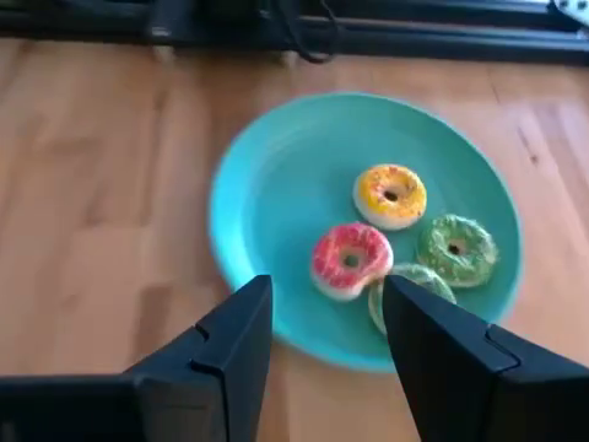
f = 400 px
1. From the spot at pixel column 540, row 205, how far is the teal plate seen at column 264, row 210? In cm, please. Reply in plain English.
The spot at pixel column 540, row 205 and the teal plate seen at column 264, row 210 sit about 19.9cm from each other.
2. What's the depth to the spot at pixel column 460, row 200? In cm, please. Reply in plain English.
The spot at pixel column 460, row 200 appears at a camera distance of 27.2cm.
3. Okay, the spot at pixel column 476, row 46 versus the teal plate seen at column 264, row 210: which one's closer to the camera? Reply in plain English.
The nearer to the camera, of the spot at pixel column 476, row 46 and the teal plate seen at column 264, row 210, is the teal plate seen at column 264, row 210.
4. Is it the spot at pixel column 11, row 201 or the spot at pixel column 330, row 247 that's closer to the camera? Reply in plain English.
From the camera's viewpoint, the closer of the spot at pixel column 11, row 201 and the spot at pixel column 330, row 247 is the spot at pixel column 330, row 247.
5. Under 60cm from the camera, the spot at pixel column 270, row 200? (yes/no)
yes
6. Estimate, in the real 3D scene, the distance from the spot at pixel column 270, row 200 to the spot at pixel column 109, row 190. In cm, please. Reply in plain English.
The distance separating the spot at pixel column 270, row 200 and the spot at pixel column 109, row 190 is roughly 10.8cm.
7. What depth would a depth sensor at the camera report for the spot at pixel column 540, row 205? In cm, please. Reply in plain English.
In camera coordinates, the spot at pixel column 540, row 205 has a depth of 28.8cm.
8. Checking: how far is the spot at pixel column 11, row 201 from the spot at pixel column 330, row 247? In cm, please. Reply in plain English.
Taking depth into account, the spot at pixel column 11, row 201 and the spot at pixel column 330, row 247 are 20.8cm apart.
